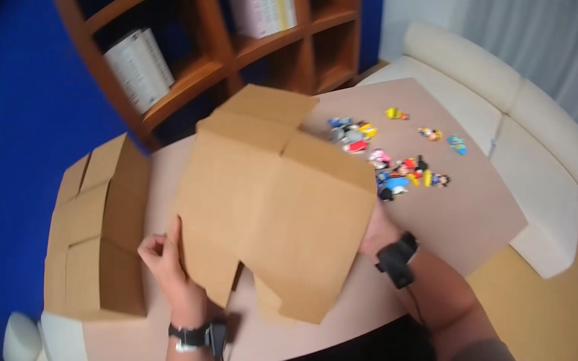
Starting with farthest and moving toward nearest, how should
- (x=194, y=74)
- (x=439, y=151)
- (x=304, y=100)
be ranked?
1. (x=194, y=74)
2. (x=439, y=151)
3. (x=304, y=100)

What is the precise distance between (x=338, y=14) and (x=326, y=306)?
3.601ft

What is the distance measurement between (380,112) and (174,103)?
0.650 metres

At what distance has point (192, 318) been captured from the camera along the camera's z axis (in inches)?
11.79

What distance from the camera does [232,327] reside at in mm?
368

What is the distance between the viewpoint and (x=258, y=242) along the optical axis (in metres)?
0.295

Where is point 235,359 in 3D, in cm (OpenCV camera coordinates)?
(-10.7, 33.2, 33.3)

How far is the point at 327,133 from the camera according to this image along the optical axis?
0.588 metres

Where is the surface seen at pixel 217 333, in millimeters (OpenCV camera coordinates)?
(-123, 253, 316)

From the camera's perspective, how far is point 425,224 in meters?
0.421

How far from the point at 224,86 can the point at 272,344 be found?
79.9 cm

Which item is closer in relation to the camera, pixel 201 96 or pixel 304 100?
pixel 304 100

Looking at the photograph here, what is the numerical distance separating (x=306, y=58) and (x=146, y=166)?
781 millimetres

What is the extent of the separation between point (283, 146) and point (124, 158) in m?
0.444

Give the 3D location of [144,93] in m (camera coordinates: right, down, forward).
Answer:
(-0.473, -0.285, 0.618)

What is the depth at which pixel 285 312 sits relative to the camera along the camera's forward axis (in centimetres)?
30.4

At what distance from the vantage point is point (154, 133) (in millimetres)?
684

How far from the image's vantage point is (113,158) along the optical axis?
1.494ft

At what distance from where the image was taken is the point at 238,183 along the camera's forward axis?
311 millimetres

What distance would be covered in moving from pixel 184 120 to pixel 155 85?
0.167m

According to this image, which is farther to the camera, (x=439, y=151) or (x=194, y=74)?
(x=194, y=74)

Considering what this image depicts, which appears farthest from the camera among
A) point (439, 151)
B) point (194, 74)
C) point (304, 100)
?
point (194, 74)
